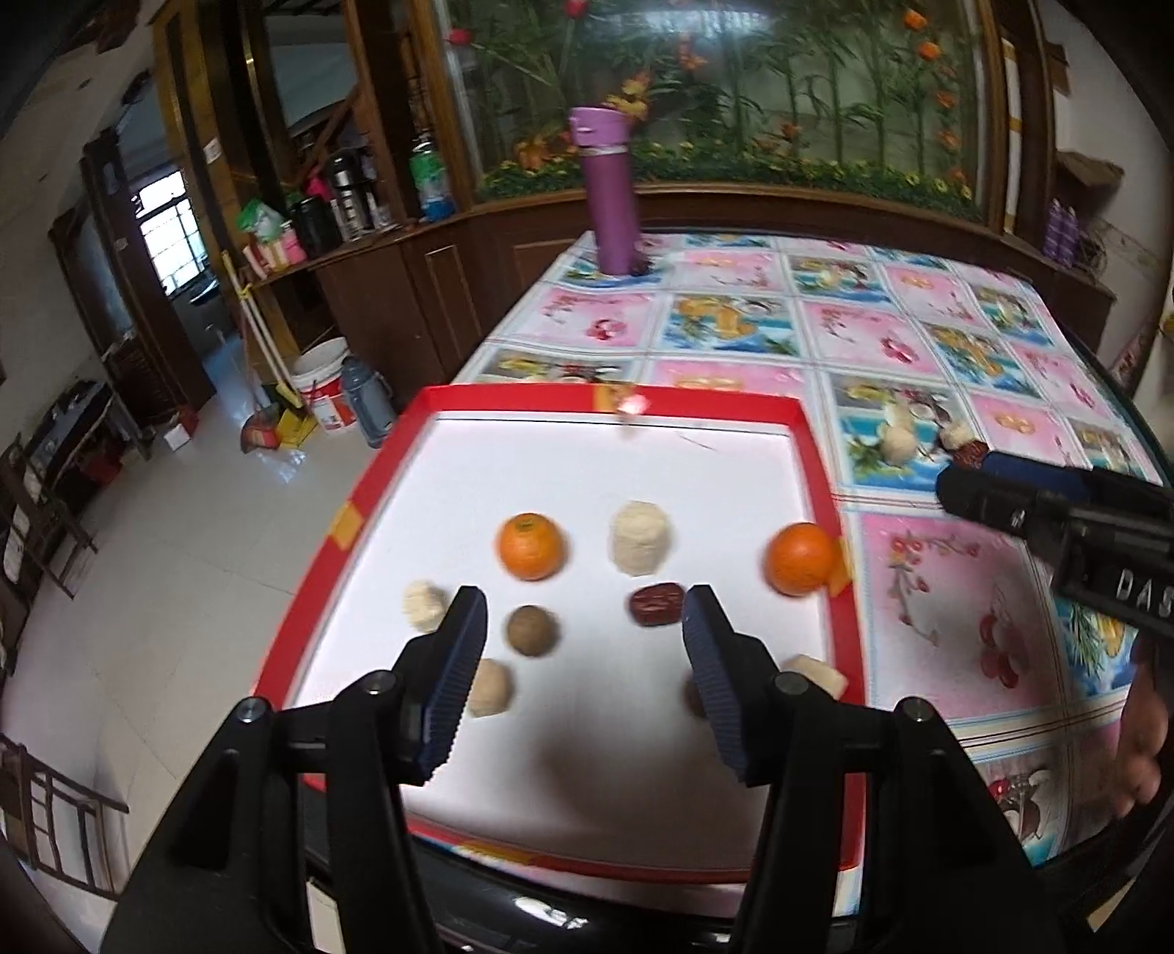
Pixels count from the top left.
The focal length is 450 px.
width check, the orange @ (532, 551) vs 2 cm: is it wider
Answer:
yes
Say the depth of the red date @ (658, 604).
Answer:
0.186 m
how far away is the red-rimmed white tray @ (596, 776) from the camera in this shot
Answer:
0.150 m
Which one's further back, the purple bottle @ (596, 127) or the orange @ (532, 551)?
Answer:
the purple bottle
